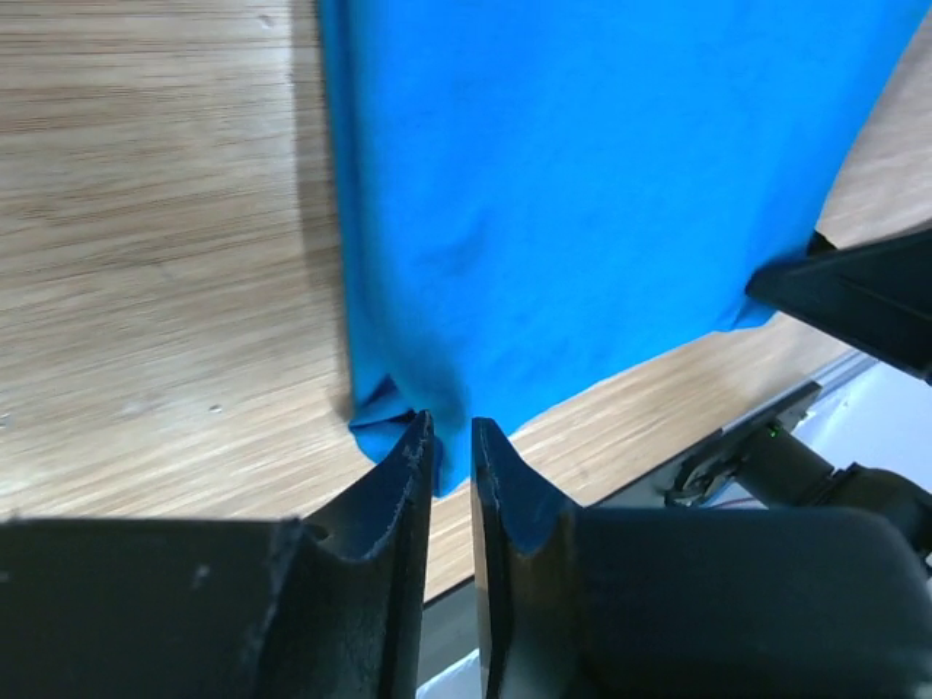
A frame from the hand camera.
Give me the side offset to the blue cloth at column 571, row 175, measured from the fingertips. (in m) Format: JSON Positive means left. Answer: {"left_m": -0.032}
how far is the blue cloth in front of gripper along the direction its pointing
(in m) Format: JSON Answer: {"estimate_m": 0.056}
